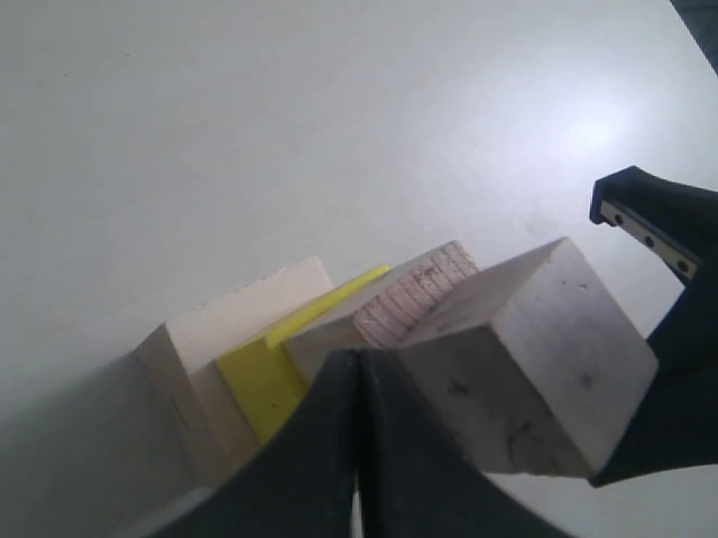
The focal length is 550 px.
Between point (297, 294) and point (227, 157), what's closest to the camera? Tell me briefly. Answer: The nearer one is point (297, 294).
Which one's further back, point (306, 207) or point (402, 91)? Tell me briefly. Answer: Looks like point (402, 91).
Calculate the distance from point (227, 157) to point (297, 294). Tell me briefly. Answer: They're about 13.5 cm apart.
Estimate depth: point (252, 204). Tell me briefly. Answer: About 35.3 cm.
Based on this photo, what's the distance between point (306, 207) and point (107, 158)? Tell me briefly. Answer: 12.4 cm
Could you work out the distance between point (402, 91) and point (607, 104)? Tell me briefly. Answer: Estimated: 26.4 cm.
What's the camera depth reading for point (607, 104)? Tell me briefly. Answer: About 58.3 cm.
From the camera, how far is point (107, 158)? Tell me briefly. Answer: 31.8 cm or so.
